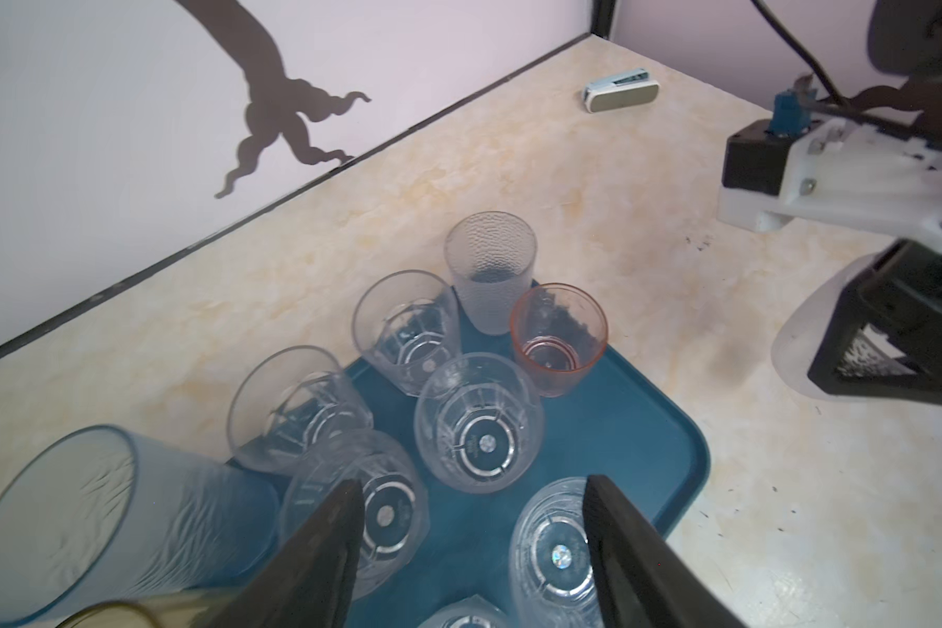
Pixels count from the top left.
In this picture, the dark teal tray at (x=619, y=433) is left of the gripper or right? Right.
I want to know how far the dark teal tray is from the camera. Roughly is fine. 0.30 metres.
